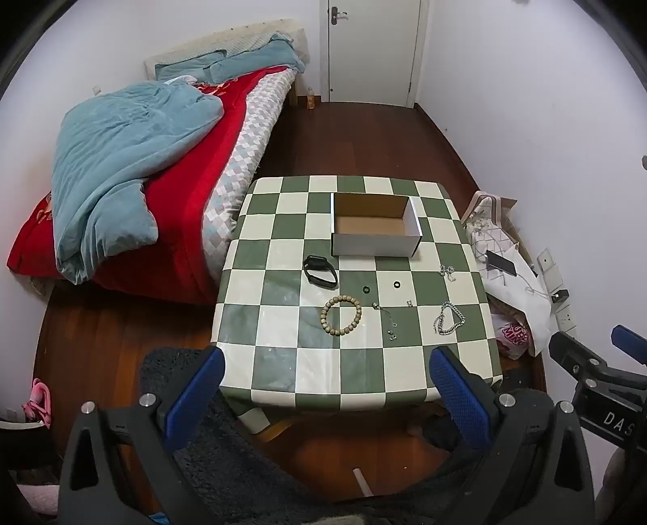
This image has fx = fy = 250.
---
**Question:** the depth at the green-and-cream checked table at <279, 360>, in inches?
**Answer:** 16.0 in

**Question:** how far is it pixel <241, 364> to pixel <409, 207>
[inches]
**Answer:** 18.6 in

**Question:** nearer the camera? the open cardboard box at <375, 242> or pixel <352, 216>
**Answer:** the open cardboard box at <375, 242>

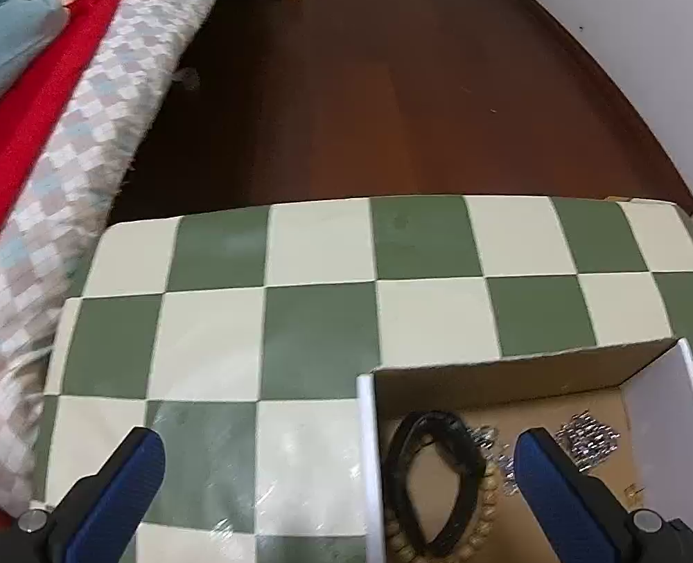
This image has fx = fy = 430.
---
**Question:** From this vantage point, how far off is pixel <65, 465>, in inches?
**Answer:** 8.6 in

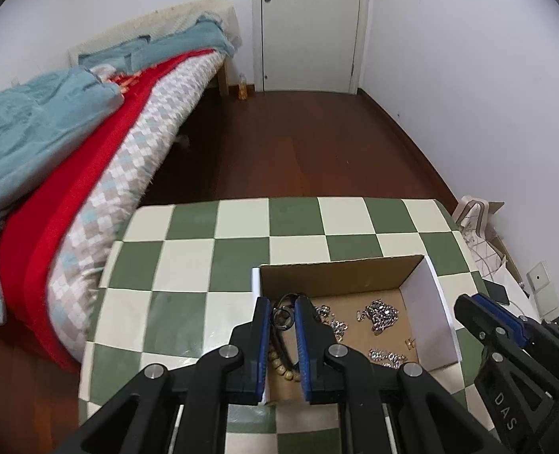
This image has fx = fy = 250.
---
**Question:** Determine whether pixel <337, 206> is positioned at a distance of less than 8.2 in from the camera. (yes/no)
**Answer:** no

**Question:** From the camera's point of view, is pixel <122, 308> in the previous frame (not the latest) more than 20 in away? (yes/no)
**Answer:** no

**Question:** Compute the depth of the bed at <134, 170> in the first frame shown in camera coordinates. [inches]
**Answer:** 19.9 in

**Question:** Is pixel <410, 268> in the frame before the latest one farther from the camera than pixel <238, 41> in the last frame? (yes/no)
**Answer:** no

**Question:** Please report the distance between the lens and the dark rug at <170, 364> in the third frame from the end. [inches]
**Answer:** 14.6 in

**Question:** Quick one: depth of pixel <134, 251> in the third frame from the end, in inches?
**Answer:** 21.7 in

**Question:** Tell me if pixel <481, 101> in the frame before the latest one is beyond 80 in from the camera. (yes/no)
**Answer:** no

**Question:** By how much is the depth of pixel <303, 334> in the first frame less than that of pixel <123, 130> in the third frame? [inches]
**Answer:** 2.6 in

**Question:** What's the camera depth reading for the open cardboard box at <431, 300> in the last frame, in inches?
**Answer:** 8.0 in

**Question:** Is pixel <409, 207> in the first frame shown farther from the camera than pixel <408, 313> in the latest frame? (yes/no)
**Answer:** yes

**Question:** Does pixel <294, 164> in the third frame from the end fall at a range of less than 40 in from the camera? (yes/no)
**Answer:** no

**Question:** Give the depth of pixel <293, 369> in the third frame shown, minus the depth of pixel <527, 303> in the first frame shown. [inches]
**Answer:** -17.0 in

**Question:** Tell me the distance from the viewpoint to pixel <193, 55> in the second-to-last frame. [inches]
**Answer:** 52.9 in

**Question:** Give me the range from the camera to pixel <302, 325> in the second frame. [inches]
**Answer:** 10.6 in

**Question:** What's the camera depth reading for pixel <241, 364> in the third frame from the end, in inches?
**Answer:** 15.7 in

